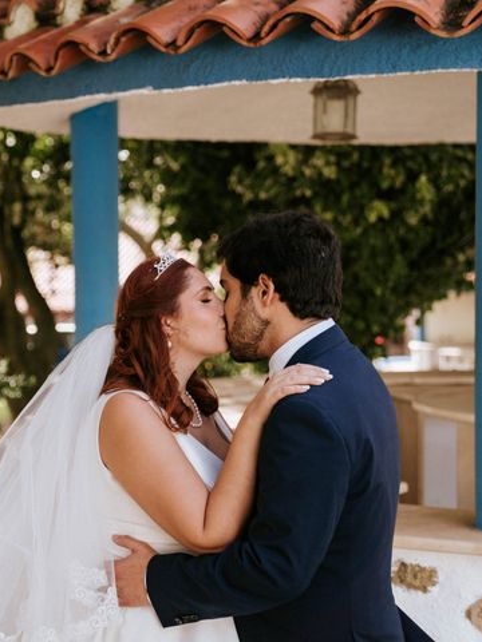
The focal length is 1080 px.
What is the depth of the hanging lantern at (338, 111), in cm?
544.5
